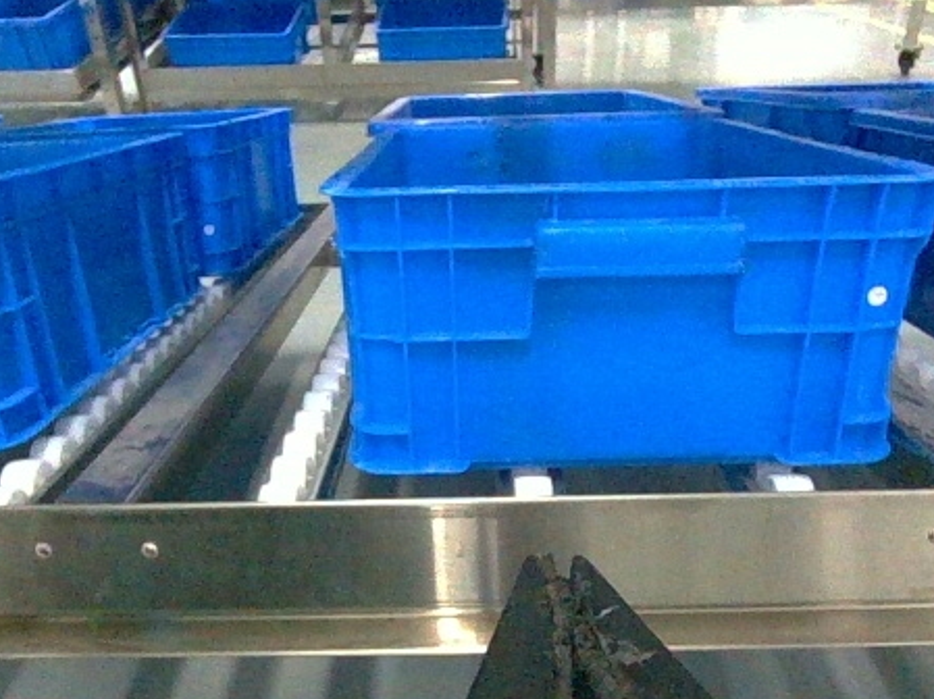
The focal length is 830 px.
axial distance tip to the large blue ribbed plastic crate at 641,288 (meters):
0.33
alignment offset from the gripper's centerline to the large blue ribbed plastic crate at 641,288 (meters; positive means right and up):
(0.08, -0.08)
